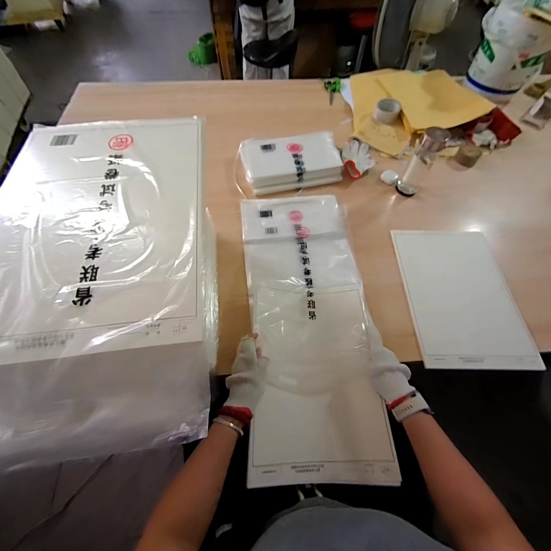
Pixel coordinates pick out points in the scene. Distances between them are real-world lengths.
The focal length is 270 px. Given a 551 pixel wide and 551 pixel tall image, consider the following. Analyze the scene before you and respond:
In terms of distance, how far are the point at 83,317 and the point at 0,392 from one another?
8.7 cm

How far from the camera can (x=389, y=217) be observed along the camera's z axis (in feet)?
2.699

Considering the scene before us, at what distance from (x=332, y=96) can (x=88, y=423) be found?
1.263 meters

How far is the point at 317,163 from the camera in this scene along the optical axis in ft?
2.700

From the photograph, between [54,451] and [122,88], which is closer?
[54,451]

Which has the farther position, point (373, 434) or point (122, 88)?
point (122, 88)

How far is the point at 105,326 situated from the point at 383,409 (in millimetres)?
468

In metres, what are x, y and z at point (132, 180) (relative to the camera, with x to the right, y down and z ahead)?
(-0.199, -0.132, 0.367)

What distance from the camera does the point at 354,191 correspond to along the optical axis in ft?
2.674

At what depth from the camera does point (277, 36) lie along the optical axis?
1842mm

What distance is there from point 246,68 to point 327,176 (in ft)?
5.736

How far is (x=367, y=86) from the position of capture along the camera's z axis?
107.2cm

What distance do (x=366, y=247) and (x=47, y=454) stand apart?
28.39 inches

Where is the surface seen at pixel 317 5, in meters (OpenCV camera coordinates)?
(0.309, -1.991, 1.956)

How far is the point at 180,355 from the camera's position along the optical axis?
26.8 centimetres

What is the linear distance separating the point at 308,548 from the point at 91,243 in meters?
0.391

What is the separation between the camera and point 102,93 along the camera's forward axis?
1.052m

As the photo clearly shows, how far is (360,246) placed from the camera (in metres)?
0.745

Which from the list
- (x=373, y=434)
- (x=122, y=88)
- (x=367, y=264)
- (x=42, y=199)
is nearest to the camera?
(x=42, y=199)

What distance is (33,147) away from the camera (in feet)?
1.300

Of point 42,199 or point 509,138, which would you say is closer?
point 42,199

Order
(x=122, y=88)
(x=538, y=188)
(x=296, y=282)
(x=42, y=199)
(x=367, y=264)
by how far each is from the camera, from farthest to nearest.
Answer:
1. (x=122, y=88)
2. (x=538, y=188)
3. (x=367, y=264)
4. (x=296, y=282)
5. (x=42, y=199)

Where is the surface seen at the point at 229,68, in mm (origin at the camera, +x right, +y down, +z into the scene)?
(-394, -1754, 2252)
